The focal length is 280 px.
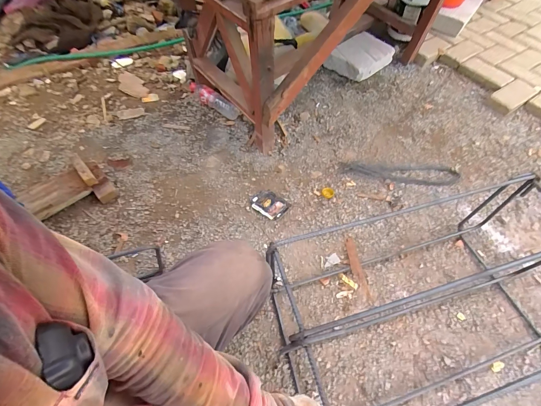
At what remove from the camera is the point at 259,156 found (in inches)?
39.89

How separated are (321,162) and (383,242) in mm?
347

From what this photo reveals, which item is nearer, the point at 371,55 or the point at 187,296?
the point at 187,296

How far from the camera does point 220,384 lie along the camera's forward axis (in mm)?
342

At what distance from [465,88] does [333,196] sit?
77.4cm

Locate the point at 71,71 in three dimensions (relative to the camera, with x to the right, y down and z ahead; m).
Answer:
(-0.795, -0.525, 1.138)

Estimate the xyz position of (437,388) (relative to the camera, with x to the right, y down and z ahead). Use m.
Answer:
(0.379, 0.422, 0.646)

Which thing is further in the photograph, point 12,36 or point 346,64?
point 12,36

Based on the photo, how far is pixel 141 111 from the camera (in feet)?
3.596

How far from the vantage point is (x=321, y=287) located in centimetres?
78.4

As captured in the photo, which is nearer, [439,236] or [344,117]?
[439,236]

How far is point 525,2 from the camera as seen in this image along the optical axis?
4.551 ft

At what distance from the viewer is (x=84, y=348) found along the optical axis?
22.4 cm

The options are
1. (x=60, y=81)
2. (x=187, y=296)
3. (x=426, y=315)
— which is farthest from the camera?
(x=60, y=81)

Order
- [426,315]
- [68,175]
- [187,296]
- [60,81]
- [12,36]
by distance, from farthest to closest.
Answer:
[12,36], [60,81], [68,175], [426,315], [187,296]

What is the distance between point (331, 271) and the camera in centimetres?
80.4

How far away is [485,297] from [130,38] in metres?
1.750

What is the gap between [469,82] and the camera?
3.850ft

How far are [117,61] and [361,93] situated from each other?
1035 mm

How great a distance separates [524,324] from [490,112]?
30.41 inches

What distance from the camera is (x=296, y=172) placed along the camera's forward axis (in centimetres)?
99.1

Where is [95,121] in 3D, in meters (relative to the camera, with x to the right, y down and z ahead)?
(-0.643, -0.300, 1.048)

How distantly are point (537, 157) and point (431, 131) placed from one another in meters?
0.349
